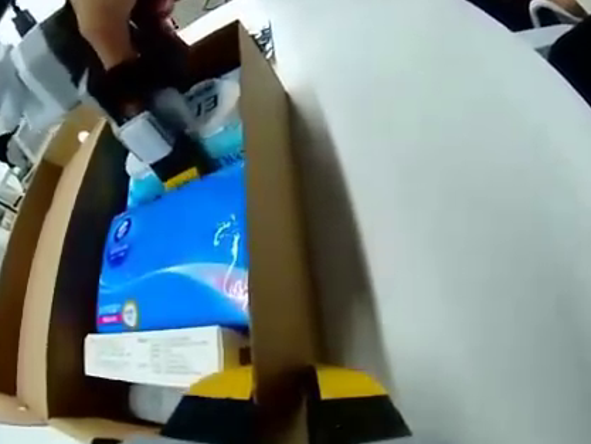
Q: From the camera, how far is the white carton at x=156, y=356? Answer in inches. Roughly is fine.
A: ~5in.
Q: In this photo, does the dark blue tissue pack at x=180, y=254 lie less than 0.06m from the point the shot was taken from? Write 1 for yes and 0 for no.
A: 0
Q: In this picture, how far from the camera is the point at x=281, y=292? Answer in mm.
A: ~123mm.
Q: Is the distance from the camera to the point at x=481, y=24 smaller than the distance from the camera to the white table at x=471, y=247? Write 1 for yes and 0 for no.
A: 0
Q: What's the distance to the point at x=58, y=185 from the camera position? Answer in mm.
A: ~281mm.
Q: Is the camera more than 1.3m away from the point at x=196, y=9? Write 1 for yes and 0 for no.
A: 1
